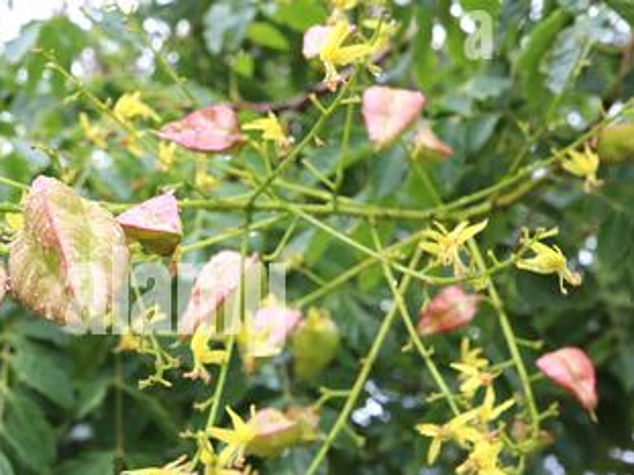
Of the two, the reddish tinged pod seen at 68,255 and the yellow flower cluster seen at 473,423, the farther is the yellow flower cluster.
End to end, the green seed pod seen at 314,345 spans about 28 mm.
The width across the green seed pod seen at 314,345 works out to 18 mm.
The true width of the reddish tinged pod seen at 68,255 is 32 mm.
